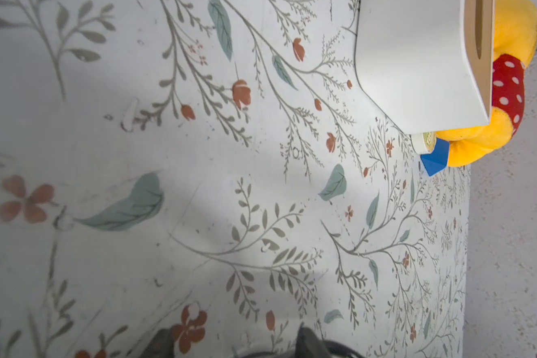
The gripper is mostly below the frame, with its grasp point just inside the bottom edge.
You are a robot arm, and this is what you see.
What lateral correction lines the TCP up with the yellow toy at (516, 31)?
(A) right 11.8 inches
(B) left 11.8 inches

A

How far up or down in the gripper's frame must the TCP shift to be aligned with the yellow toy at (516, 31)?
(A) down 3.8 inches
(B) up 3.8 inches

B

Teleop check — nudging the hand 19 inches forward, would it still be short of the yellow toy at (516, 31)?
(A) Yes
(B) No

B

